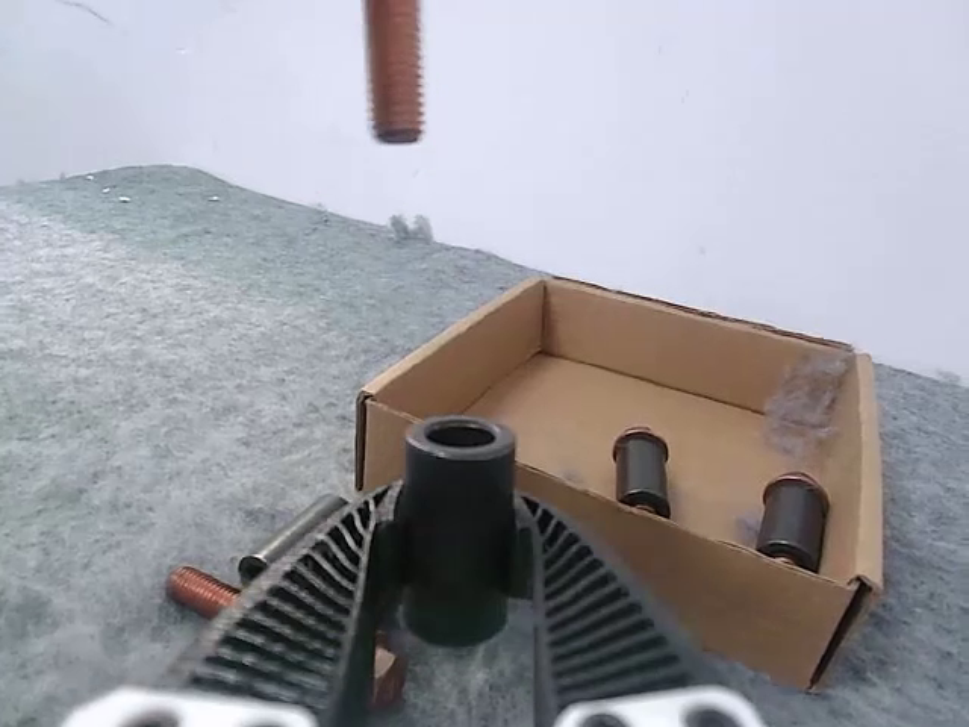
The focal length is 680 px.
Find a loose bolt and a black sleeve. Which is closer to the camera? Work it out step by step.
Loose bolt: pixel (199, 589), depth ≈ 19.6 cm
Black sleeve: pixel (458, 547), depth ≈ 11.3 cm
Depths: 11.3 < 19.6
Closer: black sleeve
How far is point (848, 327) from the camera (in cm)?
41.9
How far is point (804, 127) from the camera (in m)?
0.389
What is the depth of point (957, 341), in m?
0.394
